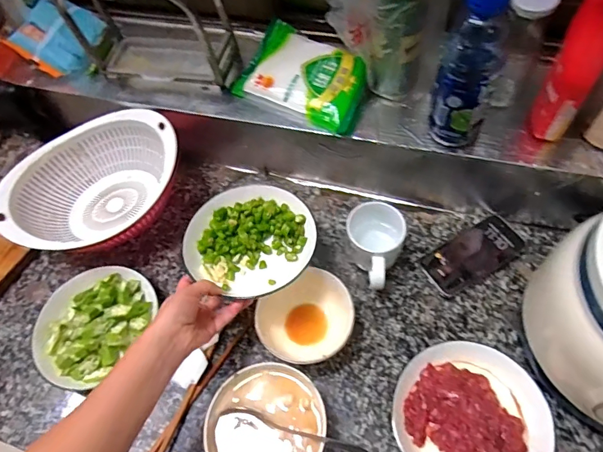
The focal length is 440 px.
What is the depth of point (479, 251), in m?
0.631
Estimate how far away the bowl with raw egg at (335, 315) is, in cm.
58.5
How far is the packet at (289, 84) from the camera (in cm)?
66.5
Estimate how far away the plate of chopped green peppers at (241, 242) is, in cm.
58.9
